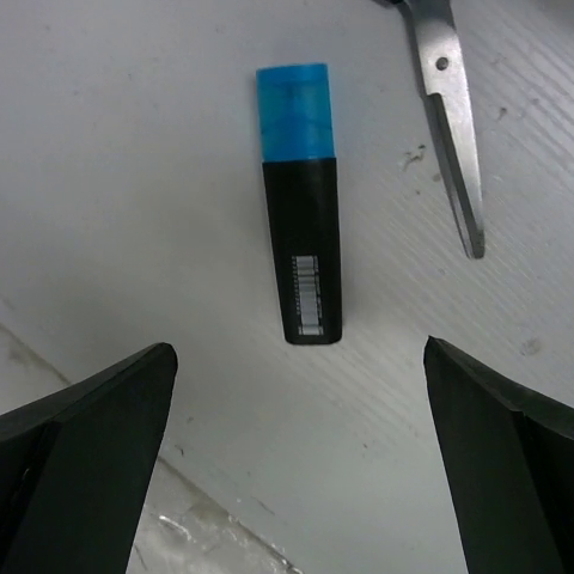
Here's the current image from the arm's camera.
### Looking at the blue highlighter located at (293, 92), how wide is it?
2.6 cm

### I'm curious how long the blue highlighter located at (293, 92) is.
About 10.3 cm.

### What's the distance to the blue highlighter located at (293, 92) from the camera position?
Depth: 16.3 cm.

